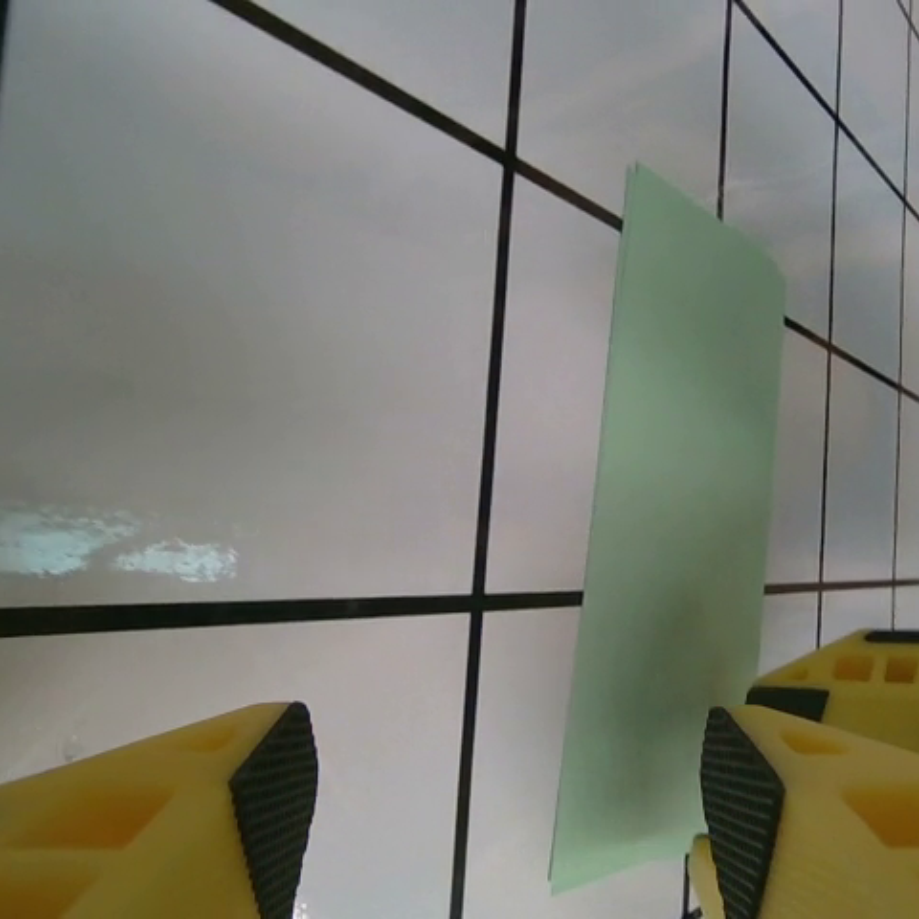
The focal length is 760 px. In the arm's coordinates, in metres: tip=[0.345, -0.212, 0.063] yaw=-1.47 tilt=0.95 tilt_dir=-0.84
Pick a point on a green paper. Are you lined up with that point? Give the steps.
Green paper: pixel (669, 630)
Spot straight below the gripper: (275, 672)
Error right in the image: about 0.129 m
Error up in the image: about -0.010 m (as if seen from straight overhead; perspective puts the point's pixel above the landing spot)
Image right, in the arm's axes = (cos(yaw), sin(yaw)) = (cos(-1.47), sin(-1.47)) = (0.101, -0.995)
Image up, in the arm's axes = (-sin(yaw), cos(yaw)) = (0.995, 0.101)
Move = error right * image right + error up * image up = 0.129 * (0.101, -0.995) + (-0.010) * (0.995, 0.101) = (0.003, -0.129) m
Goal = tip + move = (0.345, -0.212) + (0.003, -0.129) = (0.348, -0.341) m
Length of the move = sqrt(0.003^2 + (-0.129)^2) = 0.129 m
Lined up (within 0.02 m)? 0.129 >= 0.02, so no
